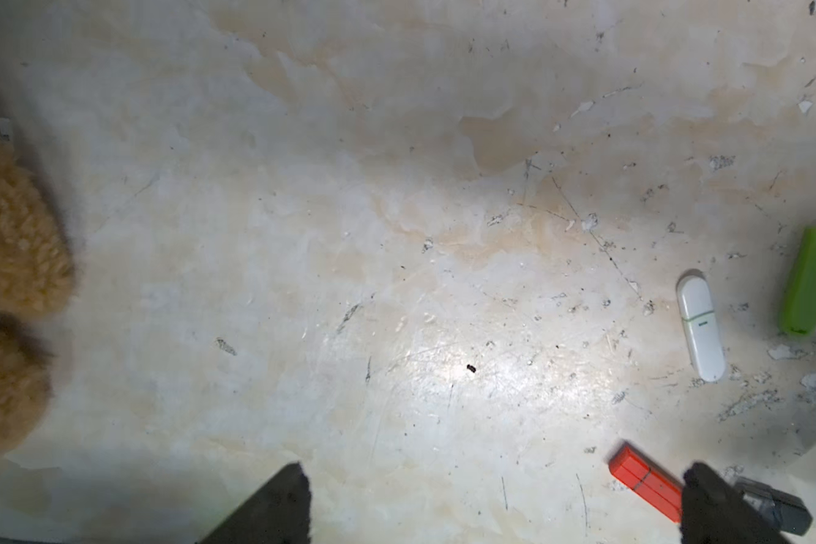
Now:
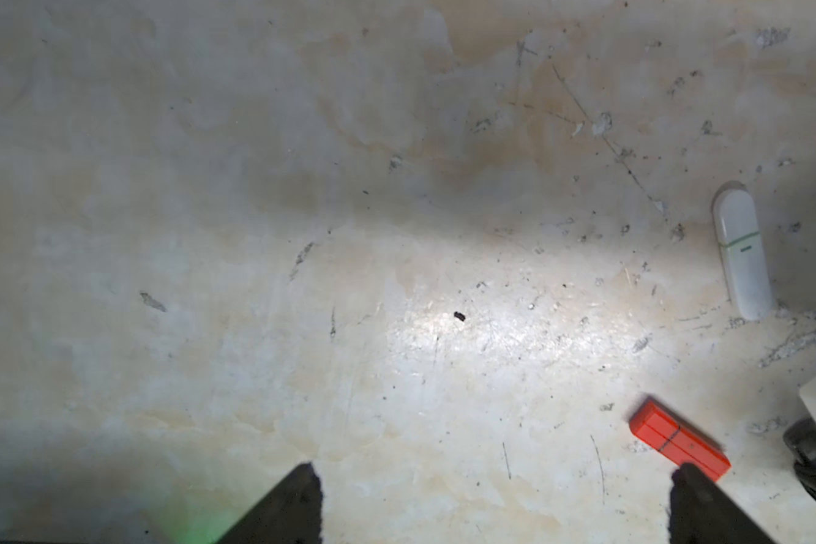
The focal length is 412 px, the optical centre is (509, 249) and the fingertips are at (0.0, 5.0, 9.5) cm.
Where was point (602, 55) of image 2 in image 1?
[590, 171]
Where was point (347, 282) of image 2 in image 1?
[382, 337]
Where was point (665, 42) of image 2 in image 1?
[638, 163]
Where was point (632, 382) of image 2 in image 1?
[611, 429]
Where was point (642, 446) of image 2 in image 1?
[620, 485]
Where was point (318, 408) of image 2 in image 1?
[350, 441]
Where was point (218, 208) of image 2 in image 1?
[286, 275]
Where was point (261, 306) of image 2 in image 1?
[311, 354]
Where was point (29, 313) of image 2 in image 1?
[128, 352]
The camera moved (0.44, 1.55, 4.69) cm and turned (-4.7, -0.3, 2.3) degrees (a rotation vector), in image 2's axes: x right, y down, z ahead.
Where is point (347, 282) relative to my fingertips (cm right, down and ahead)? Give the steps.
Same point in image 1: (382, 337)
Lens distortion: small
Without the rotation = (382, 337) rotated by (4.7, 0.3, -2.3) degrees = (389, 307)
Shift in x = 389 - 347 = 42 px
Pixels from centre = 389 - 509 = -120 px
Depth = (focal length · move right - pixels from centre · move ahead) / shift = (412 · 0.44 - (-120) · 4.69) / 42 = (181.28 - (-562.8)) / 42 = 744.08 / 42 = 17.7 cm
Right of the camera = (x - centre x) · depth / focal length = (347 - 509) · 17.7 / 412 = -7.0 cm
Down from the camera = (y - centre y) · depth / focal length = (282 - 249) · 17.7 / 412 = 1.4 cm
Offset = (right, down, depth) - fingertips = (-7.0, 1.4, 17.7) - (0.0, 5.0, 9.5) = (-7.0, -3.6, 8.2) cm
Would the fingertips close on that exact spot? no
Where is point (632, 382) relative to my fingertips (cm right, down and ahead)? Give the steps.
Same point in image 1: (611, 429)
Lens distortion: small
Without the rotation = (611, 429) rotated by (4.7, 0.3, -2.3) degrees = (616, 386)
Shift in x = 616 - 632 = -16 px
Pixels from centre = 616 - 509 = 107 px
Depth = (focal length · move right - pixels from centre · move ahead) / shift = (412 · 0.44 - 107 · 4.69) / (-16) = (181.28 - 501.83) / (-16) = -320.55 / (-16) = 20.0 cm
Right of the camera ≈ 6.0 cm
Down from the camera ≈ 6.1 cm
Offset = (right, down, depth) - fingertips = (6.0, 6.1, 20.0) - (0.0, 5.0, 9.5) = (6.0, 1.1, 10.5) cm
Would the fingertips close on that exact spot? no
